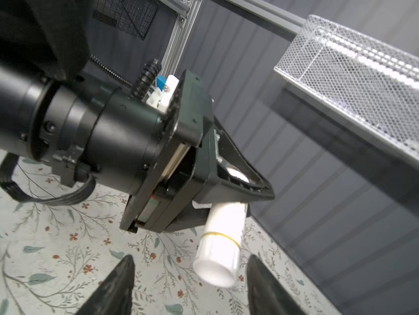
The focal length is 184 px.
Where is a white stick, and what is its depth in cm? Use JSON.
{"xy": [219, 243], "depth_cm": 10.4}
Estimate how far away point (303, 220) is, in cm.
52.1
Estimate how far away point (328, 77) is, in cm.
35.2
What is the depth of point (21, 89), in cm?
8.0
